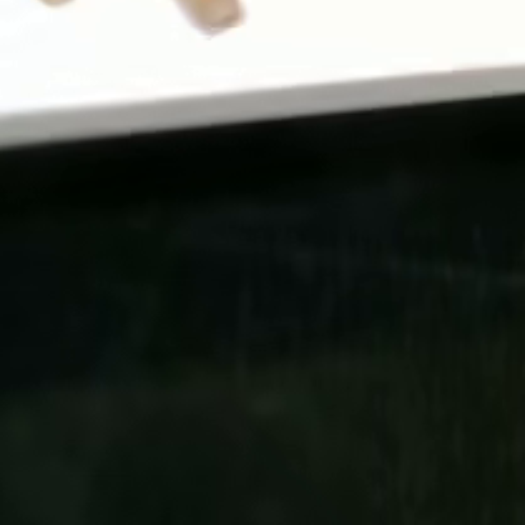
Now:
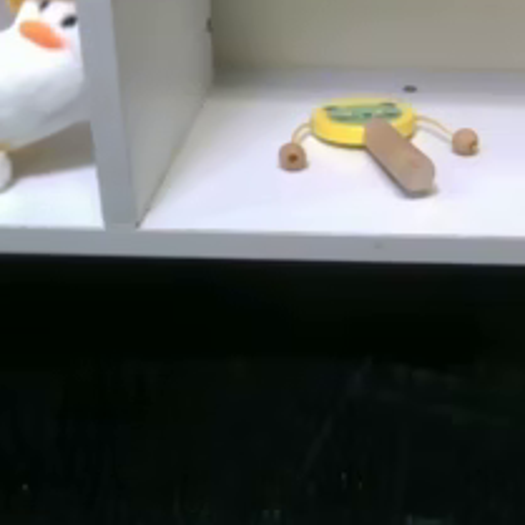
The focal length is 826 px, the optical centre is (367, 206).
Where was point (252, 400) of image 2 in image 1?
[64, 277]
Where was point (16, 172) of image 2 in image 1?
out of view
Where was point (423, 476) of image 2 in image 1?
[268, 344]
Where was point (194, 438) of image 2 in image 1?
[2, 337]
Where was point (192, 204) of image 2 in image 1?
out of view
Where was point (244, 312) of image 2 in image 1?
[41, 157]
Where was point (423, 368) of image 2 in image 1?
[258, 204]
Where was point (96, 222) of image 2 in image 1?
out of view
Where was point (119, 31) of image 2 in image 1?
out of view
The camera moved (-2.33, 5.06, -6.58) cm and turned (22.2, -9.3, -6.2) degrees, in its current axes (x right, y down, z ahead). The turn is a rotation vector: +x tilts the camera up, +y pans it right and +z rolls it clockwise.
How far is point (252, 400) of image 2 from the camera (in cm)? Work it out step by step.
In image 1: (64, 277)
Lens distortion: small
Corrected for the turn = (64, 277) rotated by (-22.2, 9.3, 6.2) degrees = (162, 586)
Disparity in y = 586 - 400 = 186 px
Pixels from centre = 586 - 206 = 380 px
Depth = (focal length * move down - pixels from centre * move ahead) / disparity = (826 * 5.06 - 380 * (-6.58)) / 186 = (4179.56 - (-2500.4)) / 186 = 6679.96 / 186 = 35.9 cm
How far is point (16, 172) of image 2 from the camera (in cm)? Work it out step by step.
In image 1: out of view, so can't triangulate
Depth: about 35.4 cm
